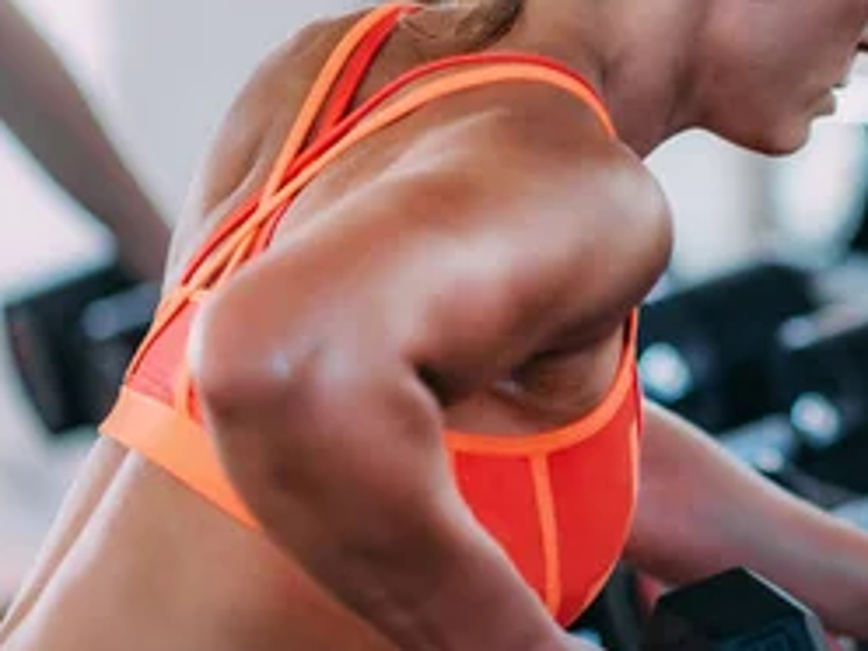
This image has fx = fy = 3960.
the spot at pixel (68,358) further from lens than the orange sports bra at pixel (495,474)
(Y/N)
Y

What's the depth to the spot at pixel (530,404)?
157.9 centimeters

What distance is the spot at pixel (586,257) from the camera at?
149.0 centimeters

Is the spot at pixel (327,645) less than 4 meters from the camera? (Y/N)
Y

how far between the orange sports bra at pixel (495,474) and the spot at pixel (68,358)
99.7 centimeters

